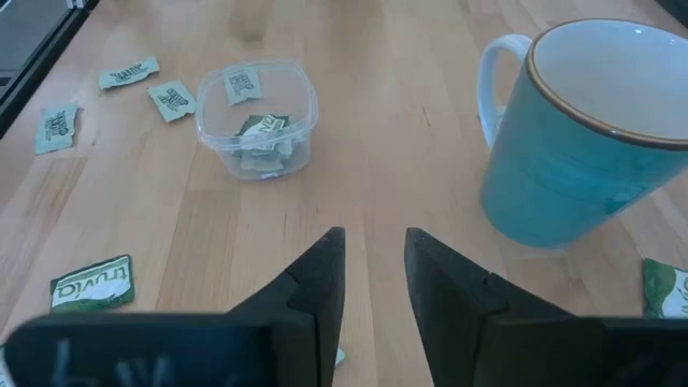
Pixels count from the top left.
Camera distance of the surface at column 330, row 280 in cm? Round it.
7
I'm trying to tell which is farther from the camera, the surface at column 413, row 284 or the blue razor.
Not found
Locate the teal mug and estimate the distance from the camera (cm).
column 586, row 129, 15 centimetres
